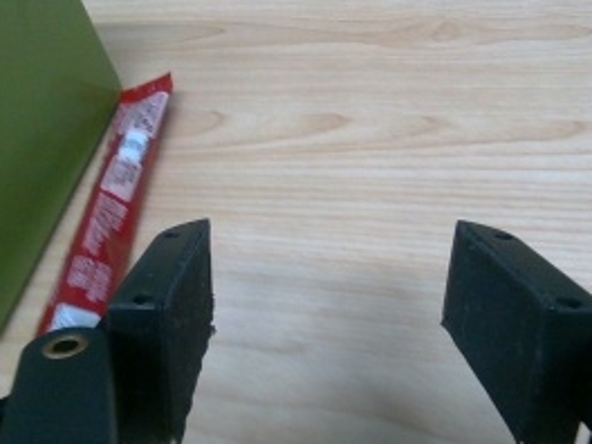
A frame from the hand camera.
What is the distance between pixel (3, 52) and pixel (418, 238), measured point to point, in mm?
~139 millimetres.
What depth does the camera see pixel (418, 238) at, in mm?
~155 millimetres.
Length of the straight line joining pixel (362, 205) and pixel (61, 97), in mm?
~113 millimetres.
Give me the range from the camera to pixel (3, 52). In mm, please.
~145 millimetres.
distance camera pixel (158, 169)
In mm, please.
~188 millimetres.
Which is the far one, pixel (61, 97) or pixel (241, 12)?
Pixel (241, 12).
